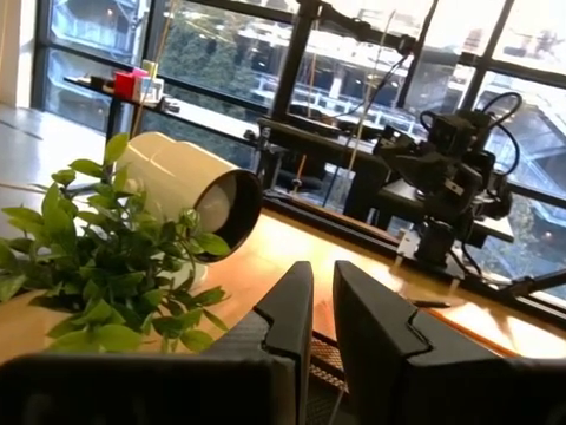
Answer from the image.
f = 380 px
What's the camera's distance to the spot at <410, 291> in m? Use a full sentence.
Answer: Relative to the camera, the spot at <410, 291> sits at a depth of 0.620 meters.
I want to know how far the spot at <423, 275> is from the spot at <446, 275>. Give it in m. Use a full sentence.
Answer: Taking depth into account, the spot at <423, 275> and the spot at <446, 275> are 0.045 meters apart.
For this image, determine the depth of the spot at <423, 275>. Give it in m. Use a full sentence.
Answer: By my estimate, the spot at <423, 275> is 0.704 meters from the camera.
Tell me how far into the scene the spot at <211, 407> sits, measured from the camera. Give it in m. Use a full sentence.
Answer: The camera is separated from the spot at <211, 407> by 0.035 meters.
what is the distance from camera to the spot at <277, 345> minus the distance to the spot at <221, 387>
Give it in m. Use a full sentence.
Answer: Seen from the camera, the spot at <277, 345> lies further off than the spot at <221, 387> by about 0.028 meters.
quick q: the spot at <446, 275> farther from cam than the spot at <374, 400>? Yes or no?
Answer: Yes.
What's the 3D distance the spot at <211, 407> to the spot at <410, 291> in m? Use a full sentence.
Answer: The actual distance between the spot at <211, 407> and the spot at <410, 291> is close to 0.632 meters.
